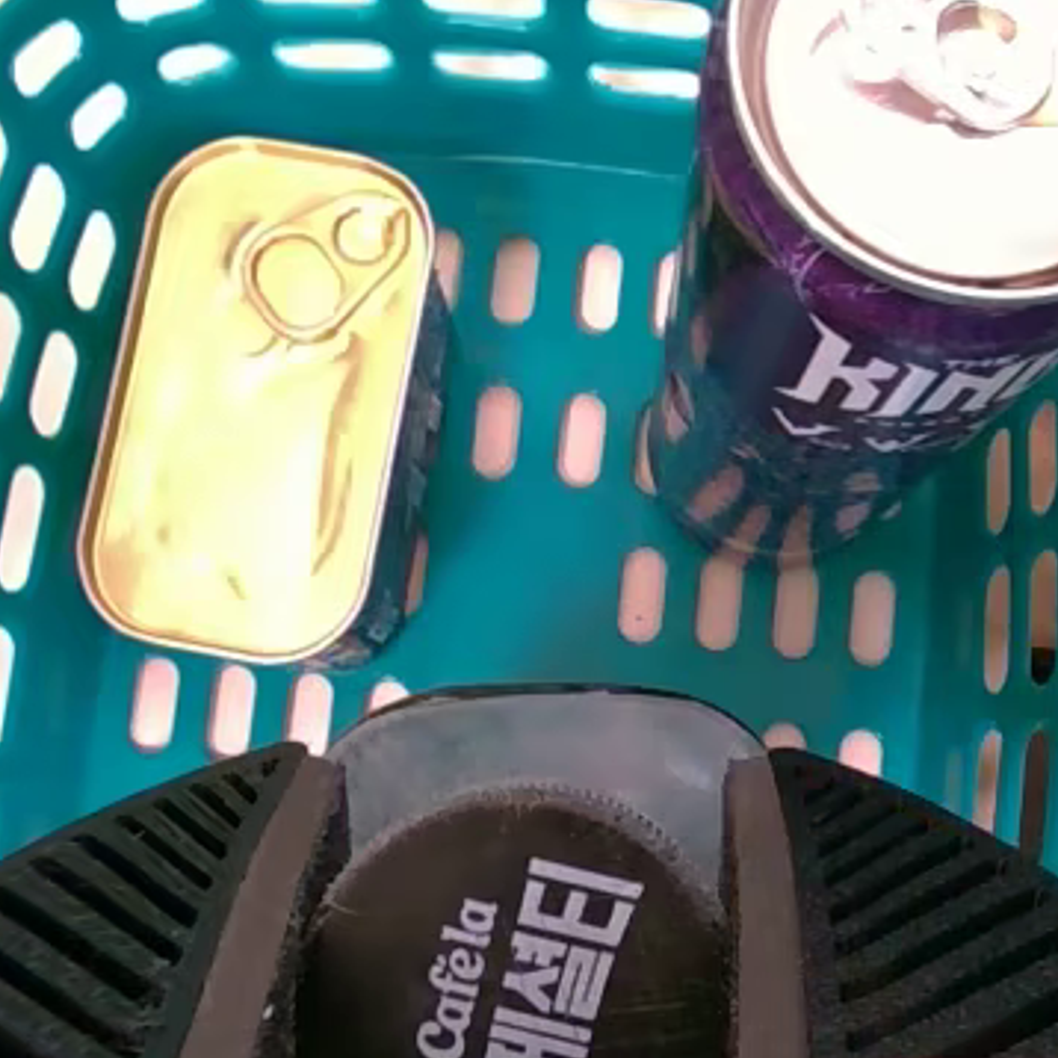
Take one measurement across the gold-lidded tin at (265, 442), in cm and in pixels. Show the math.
Actual span ≈ 10.0 cm
Edges: (227, 654), (320, 148)
Span in pixels = √((320 - 227)² + (654 - 148)²) = 514 px
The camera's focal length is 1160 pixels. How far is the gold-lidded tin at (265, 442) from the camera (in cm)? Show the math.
Distance = focal length × actual span / span in pixels = 1160 × 10.0 / 514 = 22.6 cm
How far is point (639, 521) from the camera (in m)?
0.270
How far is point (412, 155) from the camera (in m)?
0.271
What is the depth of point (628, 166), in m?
0.273
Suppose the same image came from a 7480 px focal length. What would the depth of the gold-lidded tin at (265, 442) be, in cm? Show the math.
Distance = focal length × actual span / span in pixels = 7480 × 10.0 / 514 = 145.5 cm
